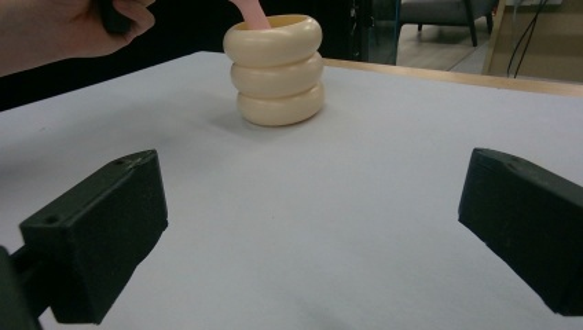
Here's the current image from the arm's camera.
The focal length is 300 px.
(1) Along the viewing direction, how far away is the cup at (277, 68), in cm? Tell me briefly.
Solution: I'd estimate 29.1 centimeters.
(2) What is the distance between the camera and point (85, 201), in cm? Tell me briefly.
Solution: I'd say 6.1 centimeters.
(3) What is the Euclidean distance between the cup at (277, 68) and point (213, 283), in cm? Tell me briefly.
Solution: Estimated: 20.5 centimeters.
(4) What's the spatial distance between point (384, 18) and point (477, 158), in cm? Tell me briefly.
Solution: Best guess: 193.3 centimeters.
